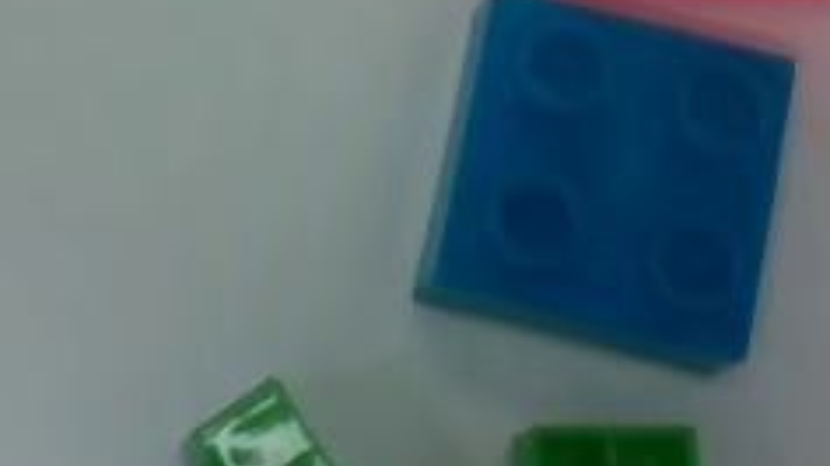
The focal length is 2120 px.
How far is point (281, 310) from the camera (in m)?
0.207
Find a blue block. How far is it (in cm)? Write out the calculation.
Location: (614, 141)
Endpoints: (450, 143), (768, 213)
Size in the image = sqrt((768 - 450)^2 + (213 - 143)^2) = 326 px
Physical size ≈ 3.1 cm
Depth = focal length * physical size / size in the image = 2120 * 3.1 / 326 = 20.2 cm
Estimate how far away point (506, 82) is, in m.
0.205
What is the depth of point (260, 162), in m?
0.211
